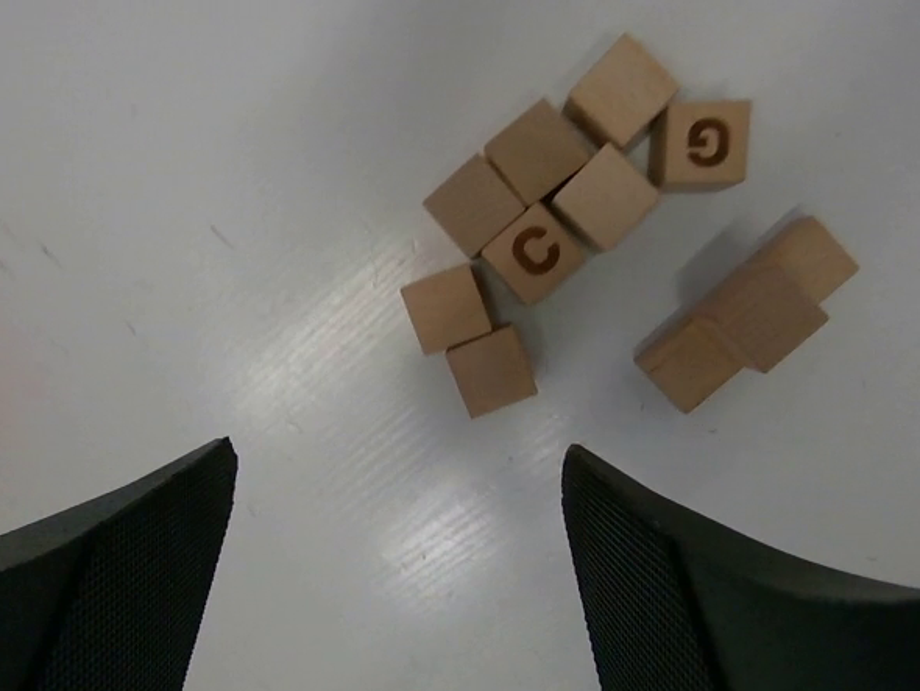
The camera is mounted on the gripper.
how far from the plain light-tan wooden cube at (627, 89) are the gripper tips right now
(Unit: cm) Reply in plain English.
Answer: The gap is 17.1 cm.
